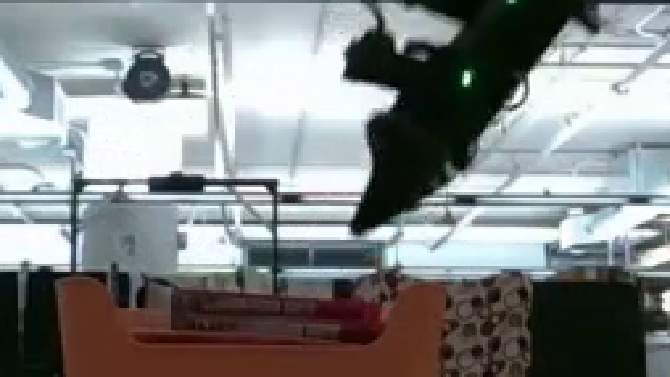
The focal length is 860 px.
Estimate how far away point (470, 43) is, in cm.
57.4
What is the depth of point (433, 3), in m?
0.603
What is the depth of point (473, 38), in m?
0.573
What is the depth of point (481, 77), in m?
0.575
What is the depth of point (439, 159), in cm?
53.3
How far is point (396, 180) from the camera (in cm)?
60.5
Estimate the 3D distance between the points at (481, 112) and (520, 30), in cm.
5.7
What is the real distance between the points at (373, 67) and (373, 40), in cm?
1.7
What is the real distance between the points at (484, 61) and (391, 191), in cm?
10.4
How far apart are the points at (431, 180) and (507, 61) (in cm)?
10.6
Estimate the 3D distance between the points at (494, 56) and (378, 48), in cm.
7.6
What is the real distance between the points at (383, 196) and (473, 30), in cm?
12.4
